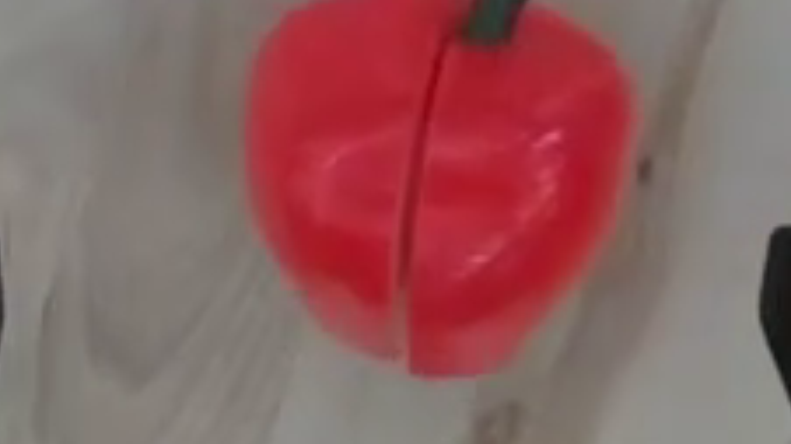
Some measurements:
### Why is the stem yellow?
It isn't; the stem is dark green.

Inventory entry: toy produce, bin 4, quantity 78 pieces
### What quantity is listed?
The listed quantity is 78 pieces.

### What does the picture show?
A shiny red toy fruit or vegetable with a green stem and a seam down its middle lies on a pale wood-grain surface, with dark gripper parts at the edges.

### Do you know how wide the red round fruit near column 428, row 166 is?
Roughly 0.056 metres

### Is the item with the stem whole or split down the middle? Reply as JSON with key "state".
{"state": "split down the middle"}

